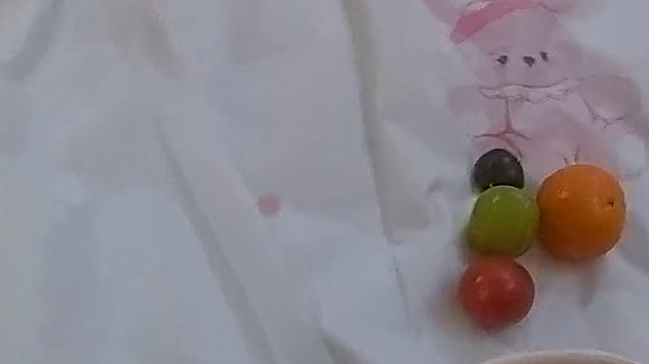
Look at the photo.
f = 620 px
Let me know whether the red fruit @ (494, 292) exceeds 0.07 m in width.
[1] Yes [2] No
Answer: [2]
What gripper opening do I need for the green fruit @ (505, 219)?
Answer: 0.03 m
What distance separates the red fruit @ (494, 292) from the green fruit @ (505, 219)?
[1] 0.02 m [2] 0.05 m [3] 0.03 m [4] 0.07 m
Answer: [3]
